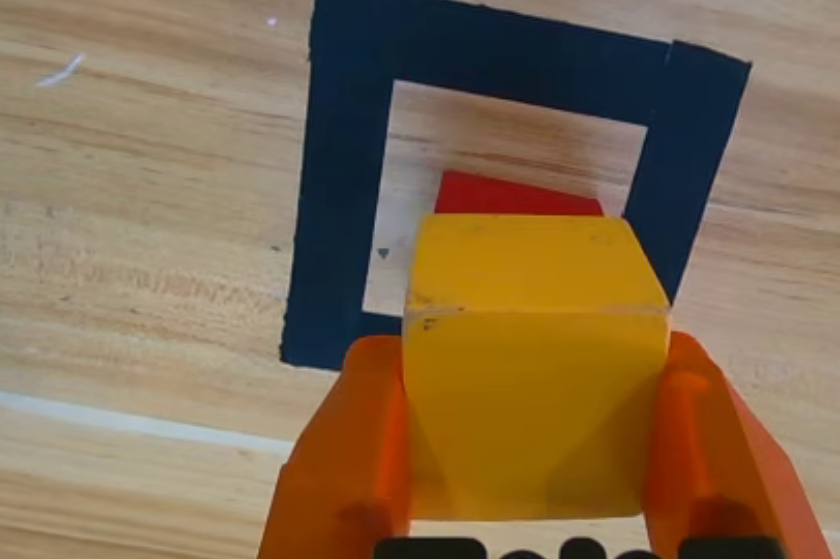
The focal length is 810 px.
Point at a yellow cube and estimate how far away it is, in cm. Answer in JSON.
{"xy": [538, 313], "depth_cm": 12.0}
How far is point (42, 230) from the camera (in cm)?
21.1
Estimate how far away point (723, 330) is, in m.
0.222
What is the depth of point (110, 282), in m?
0.217
